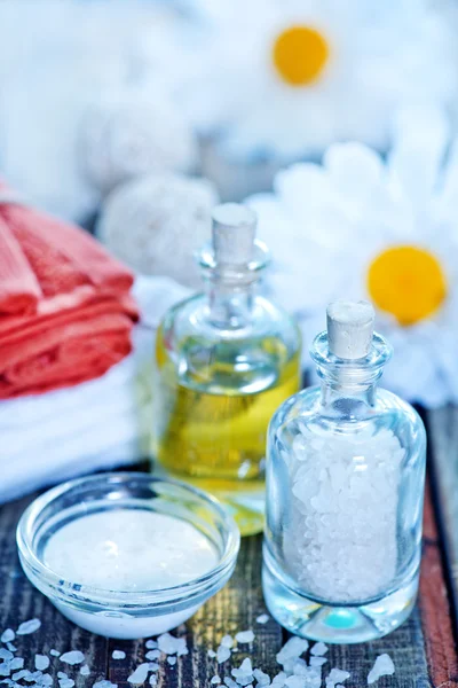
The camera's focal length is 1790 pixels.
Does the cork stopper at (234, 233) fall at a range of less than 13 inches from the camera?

No.

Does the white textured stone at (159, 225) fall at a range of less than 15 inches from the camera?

No.

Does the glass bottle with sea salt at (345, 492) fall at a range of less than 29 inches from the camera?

Yes.

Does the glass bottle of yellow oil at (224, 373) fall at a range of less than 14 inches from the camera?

No.

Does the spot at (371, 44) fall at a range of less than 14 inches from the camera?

No.

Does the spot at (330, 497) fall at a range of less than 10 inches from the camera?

No.

